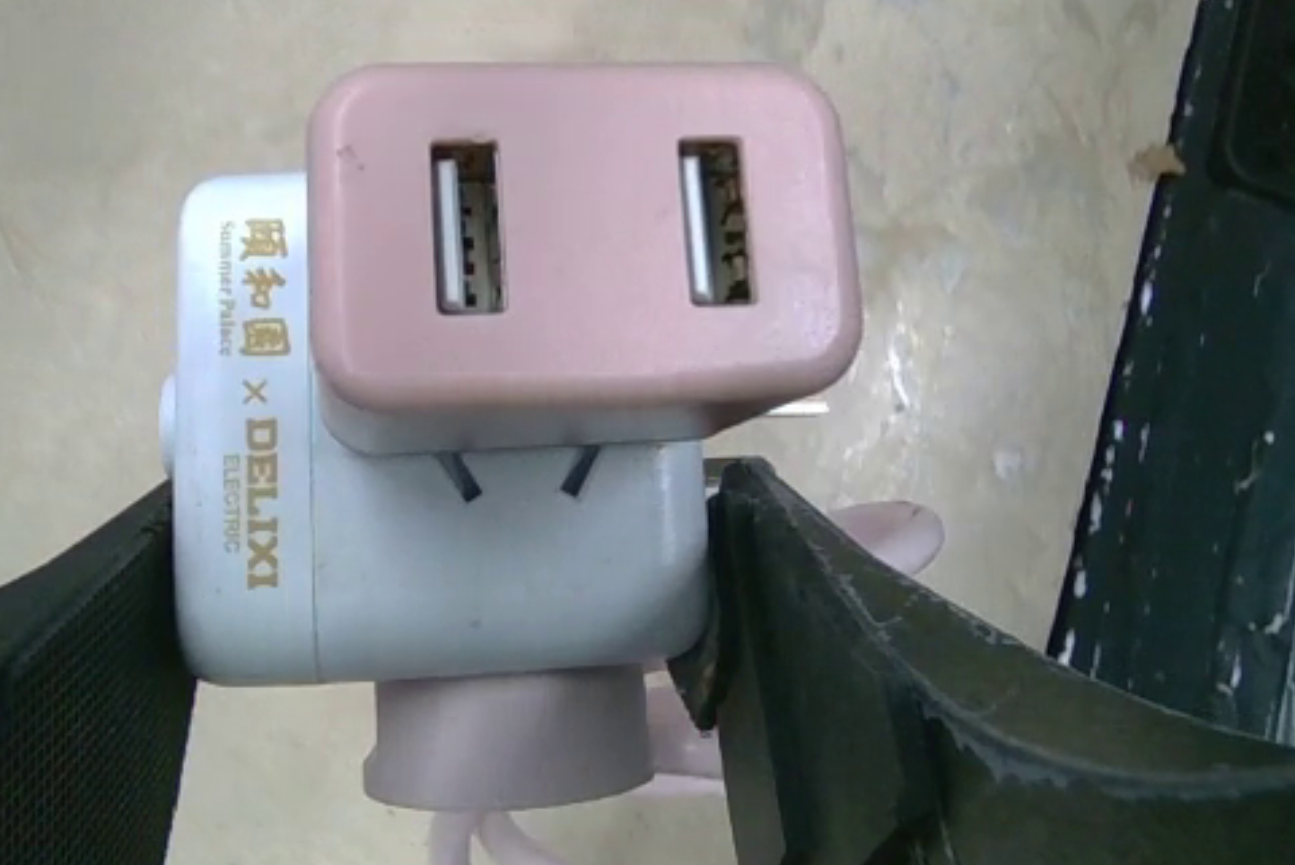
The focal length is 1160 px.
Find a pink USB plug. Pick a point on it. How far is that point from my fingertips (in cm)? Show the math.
Where the fingertips would meet: pixel (480, 486), depth ≈ 14.8 cm
Pink USB plug: pixel (585, 251), depth ≈ 8.3 cm
Ahead = object depth - fingertip depth = 8.3 - 14.8 = -6.5 cm
Right of the fingertips ≈ 1.1 cm
Down from the fingertips ≈ -2.7 cm
Straight-line distance = sqrt(ahead^2 + right^2 + down^2) = sqrt((-6.5)^2 + 1.1^2 + (-2.7)^2) = 7.1 cm
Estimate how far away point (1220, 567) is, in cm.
32.4
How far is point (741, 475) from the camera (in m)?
0.14
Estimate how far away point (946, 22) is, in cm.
36.9
